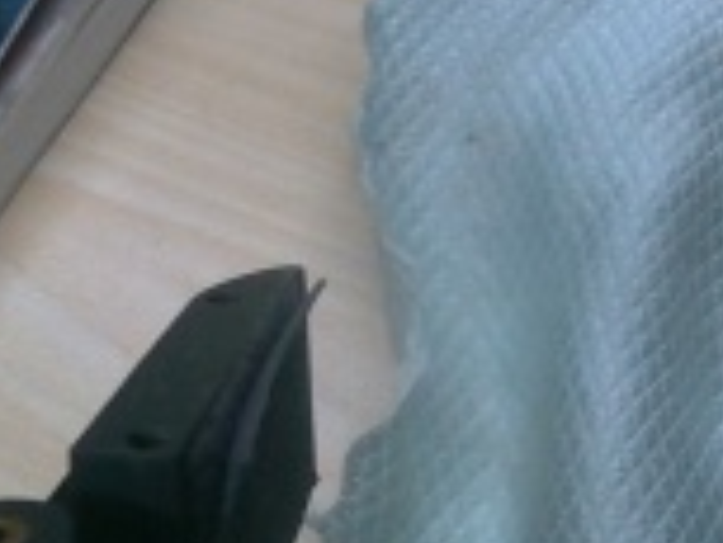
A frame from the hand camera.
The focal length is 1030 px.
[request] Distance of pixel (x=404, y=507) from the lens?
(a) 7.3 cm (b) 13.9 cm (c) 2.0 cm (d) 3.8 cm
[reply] b
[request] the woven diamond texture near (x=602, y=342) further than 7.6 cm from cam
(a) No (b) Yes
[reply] b
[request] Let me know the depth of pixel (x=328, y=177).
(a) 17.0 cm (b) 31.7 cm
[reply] a
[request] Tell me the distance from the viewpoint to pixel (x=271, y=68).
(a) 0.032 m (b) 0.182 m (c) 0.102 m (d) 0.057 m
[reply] b
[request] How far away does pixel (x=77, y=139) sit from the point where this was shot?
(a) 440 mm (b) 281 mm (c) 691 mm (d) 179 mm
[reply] d
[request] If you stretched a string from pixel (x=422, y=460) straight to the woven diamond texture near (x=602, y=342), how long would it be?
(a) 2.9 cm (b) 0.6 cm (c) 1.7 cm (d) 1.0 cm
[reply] a
